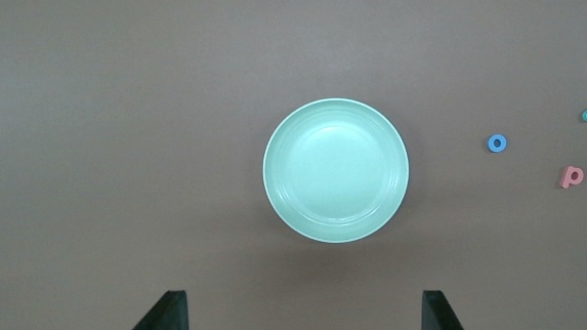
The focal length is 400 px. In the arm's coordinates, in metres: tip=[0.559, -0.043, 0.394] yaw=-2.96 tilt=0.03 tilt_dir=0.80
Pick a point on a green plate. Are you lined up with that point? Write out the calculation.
Green plate: pixel (335, 157)
Going straight down, the gripper lands at: (331, 163)
Offset right in the image ≈ 0.006 m
Offset up in the image ≈ 0.008 m
Image right, in the arm's axes = (cos(yaw), sin(yaw)) = (cos(-2.96), sin(-2.96)) = (-0.984, -0.181)
Image up, in the arm's axes = (-sin(yaw), cos(yaw)) = (0.181, -0.984)
Move = offset right × image right + offset up × image up = 0.006 × (-0.984, -0.181) + 0.008 × (0.181, -0.984) = (-0.004, -0.009) m
Goal = tip + move = (0.559, -0.043) + (-0.004, -0.009) = (0.555, -0.052) m
Distance to move = √((-0.004)² + (-0.009)²) = 0.010 m
Lined up (within 0.02 m)? 0.010 < 0.02, so yes
